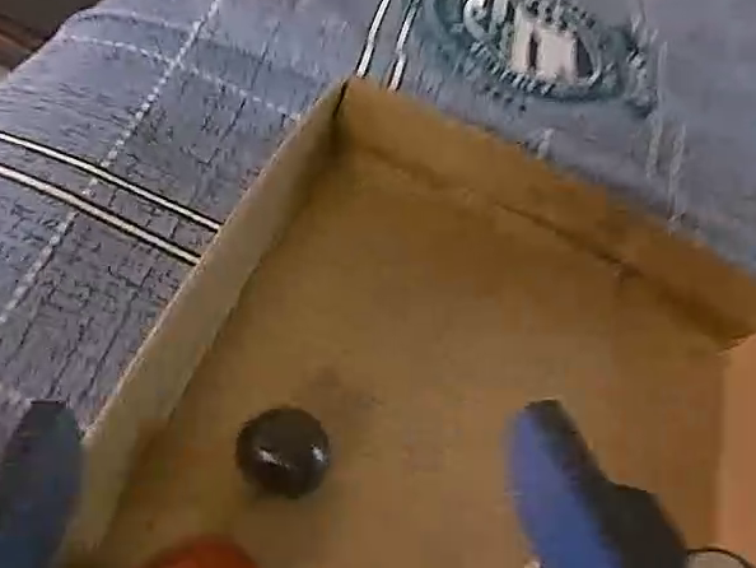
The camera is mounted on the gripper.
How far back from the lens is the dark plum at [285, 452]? I'd say 203 millimetres.
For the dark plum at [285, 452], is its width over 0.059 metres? No
